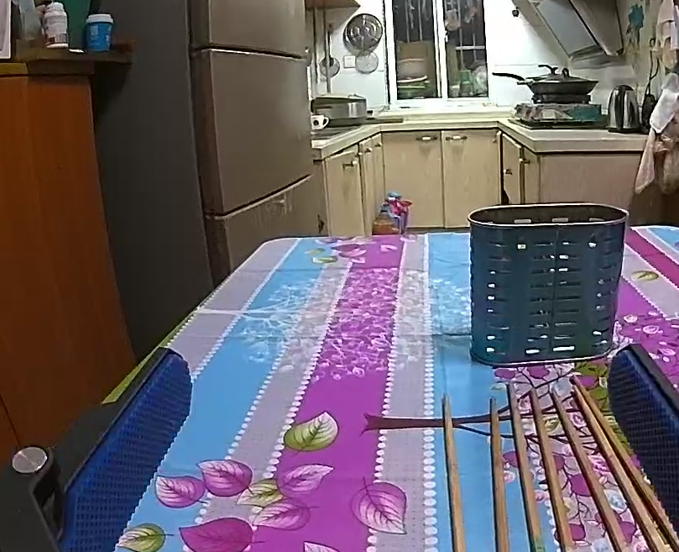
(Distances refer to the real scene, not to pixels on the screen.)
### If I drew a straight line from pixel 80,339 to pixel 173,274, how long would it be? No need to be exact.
roughly 269 mm

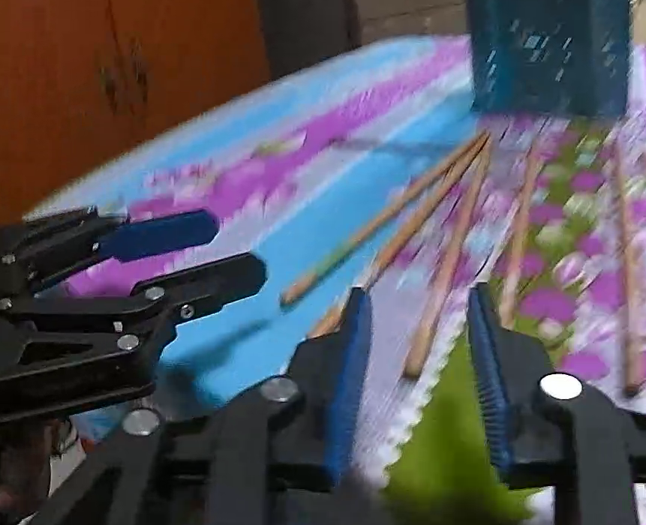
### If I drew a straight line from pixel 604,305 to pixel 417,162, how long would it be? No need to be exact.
roughly 187 mm

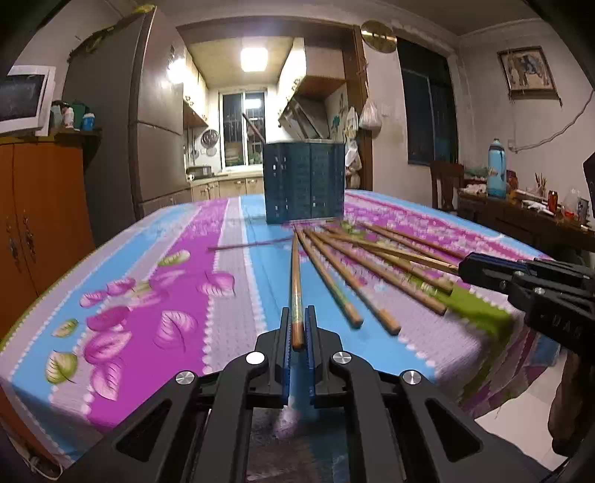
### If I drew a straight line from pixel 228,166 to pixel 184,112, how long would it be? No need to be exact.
roughly 1394 mm

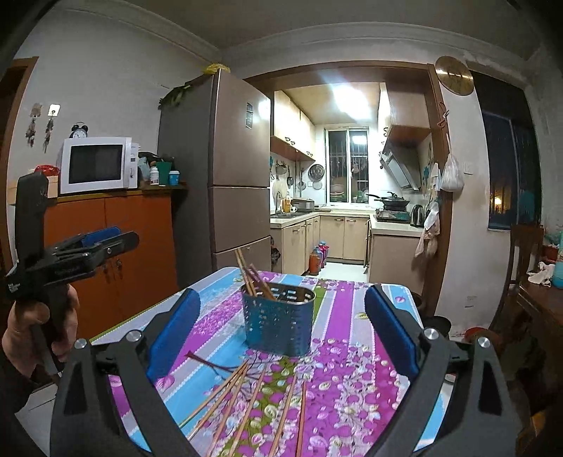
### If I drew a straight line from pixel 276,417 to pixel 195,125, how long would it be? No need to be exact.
roughly 1303 mm

